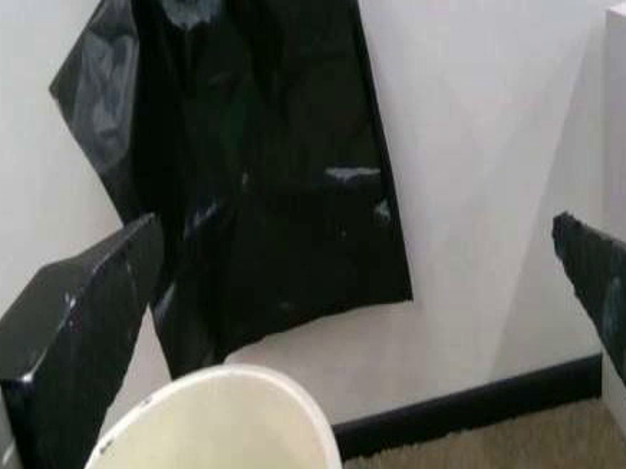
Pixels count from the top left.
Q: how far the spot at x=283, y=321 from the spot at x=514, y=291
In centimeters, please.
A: 28.5 centimeters
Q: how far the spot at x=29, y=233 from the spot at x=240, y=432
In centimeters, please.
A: 30.7 centimeters
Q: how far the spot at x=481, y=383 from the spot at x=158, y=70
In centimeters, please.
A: 50.1 centimeters
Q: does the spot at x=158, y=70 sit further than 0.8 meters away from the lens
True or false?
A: false
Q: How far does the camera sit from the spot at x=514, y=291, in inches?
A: 22.7 inches
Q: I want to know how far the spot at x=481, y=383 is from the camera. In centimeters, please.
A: 63.5 centimeters
